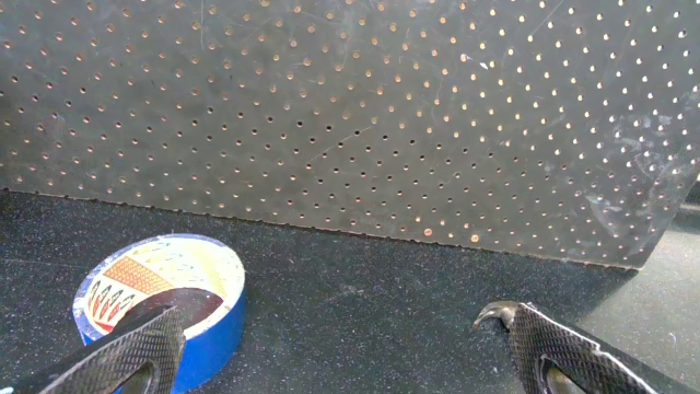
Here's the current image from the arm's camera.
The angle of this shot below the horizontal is 30 degrees.
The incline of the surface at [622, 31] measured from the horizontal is 85 degrees.
